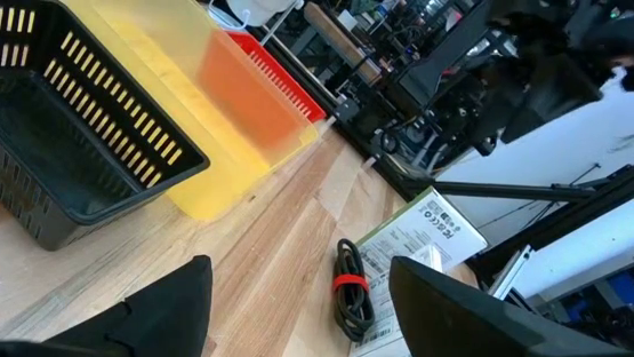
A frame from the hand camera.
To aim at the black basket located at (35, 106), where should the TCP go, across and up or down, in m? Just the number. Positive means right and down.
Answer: [-0.176, -0.035]
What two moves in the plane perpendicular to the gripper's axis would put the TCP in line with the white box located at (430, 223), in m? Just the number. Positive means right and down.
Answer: [0.149, 0.085]
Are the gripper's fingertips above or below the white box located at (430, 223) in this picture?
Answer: below
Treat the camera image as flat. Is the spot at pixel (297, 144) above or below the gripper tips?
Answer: above
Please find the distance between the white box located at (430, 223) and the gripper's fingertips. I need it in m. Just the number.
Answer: 0.304
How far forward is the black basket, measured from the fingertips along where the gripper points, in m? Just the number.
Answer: 0.170
